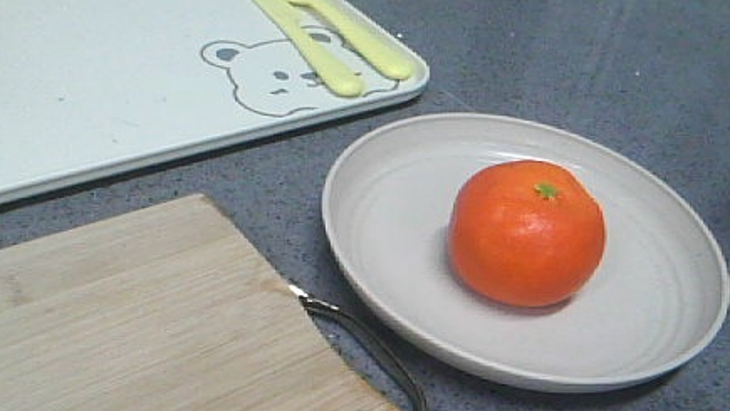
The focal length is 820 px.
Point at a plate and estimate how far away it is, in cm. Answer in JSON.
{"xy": [651, 306], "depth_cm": 40.6}
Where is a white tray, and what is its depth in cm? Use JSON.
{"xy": [54, 71], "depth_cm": 46.9}
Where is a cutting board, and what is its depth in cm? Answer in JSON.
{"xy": [73, 401], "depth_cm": 29.5}
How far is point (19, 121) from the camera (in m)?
0.429
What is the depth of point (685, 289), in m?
0.408
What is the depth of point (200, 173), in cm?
42.9
